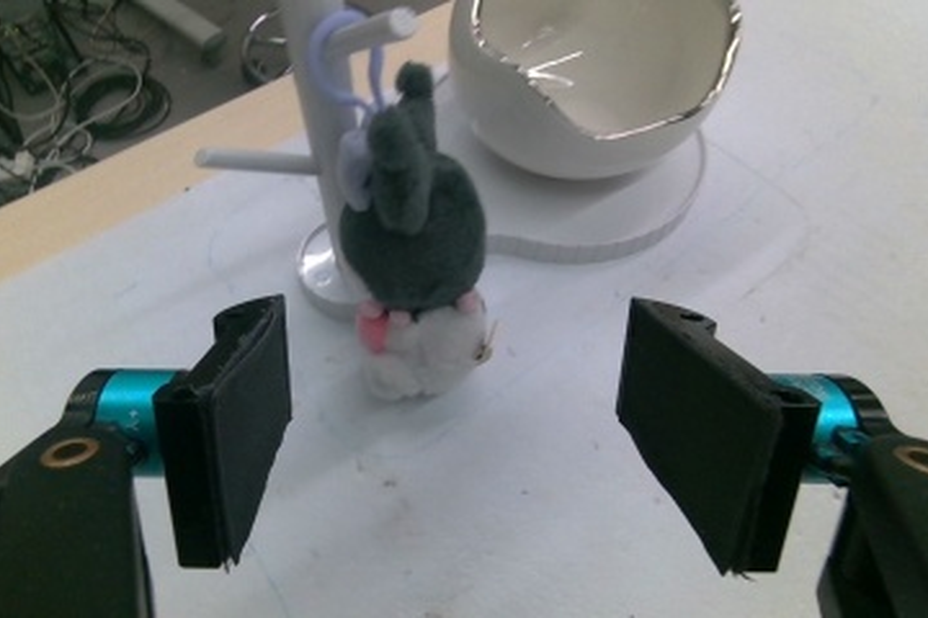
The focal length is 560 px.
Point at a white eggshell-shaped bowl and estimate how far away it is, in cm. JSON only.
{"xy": [591, 78], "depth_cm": 31.1}
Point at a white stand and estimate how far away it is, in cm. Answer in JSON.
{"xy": [308, 78], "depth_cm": 18.0}
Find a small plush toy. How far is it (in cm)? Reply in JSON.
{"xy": [416, 238], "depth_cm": 19.0}
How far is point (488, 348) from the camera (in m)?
0.229
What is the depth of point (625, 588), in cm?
21.5
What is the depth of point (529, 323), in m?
0.276
